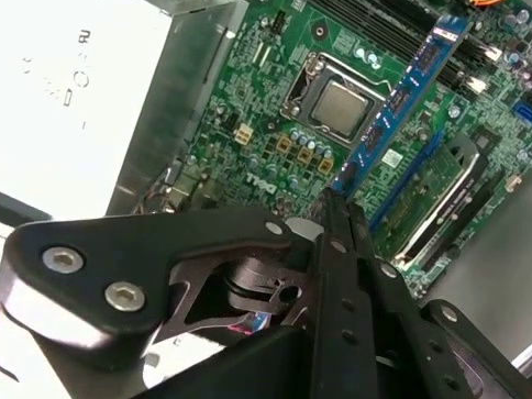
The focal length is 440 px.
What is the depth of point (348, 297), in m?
0.100
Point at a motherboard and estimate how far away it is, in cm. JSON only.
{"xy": [320, 55], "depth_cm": 30.2}
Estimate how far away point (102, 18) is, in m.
0.170
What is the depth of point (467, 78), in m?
0.295
